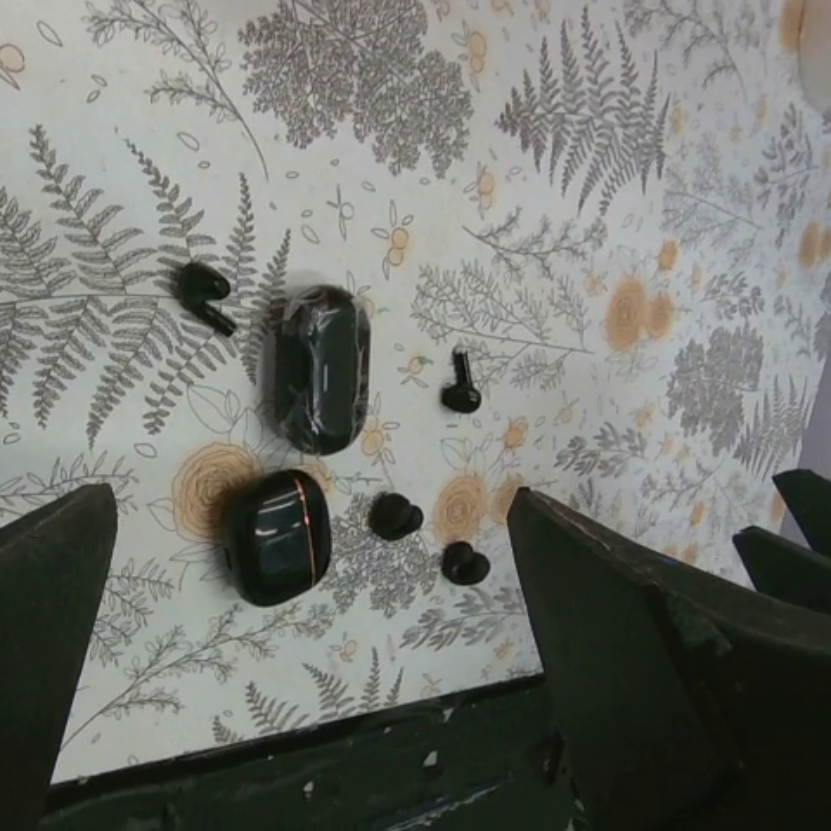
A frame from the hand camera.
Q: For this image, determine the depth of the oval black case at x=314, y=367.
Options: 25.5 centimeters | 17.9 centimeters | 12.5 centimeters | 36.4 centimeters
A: 25.5 centimeters
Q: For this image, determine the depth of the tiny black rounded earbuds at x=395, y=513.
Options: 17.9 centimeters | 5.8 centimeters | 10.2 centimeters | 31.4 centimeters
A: 31.4 centimeters
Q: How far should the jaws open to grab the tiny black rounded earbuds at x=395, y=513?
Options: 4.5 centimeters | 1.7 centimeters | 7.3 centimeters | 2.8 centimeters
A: 2.8 centimeters
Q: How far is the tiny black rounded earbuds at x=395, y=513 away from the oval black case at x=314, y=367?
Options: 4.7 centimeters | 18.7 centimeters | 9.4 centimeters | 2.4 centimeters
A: 9.4 centimeters
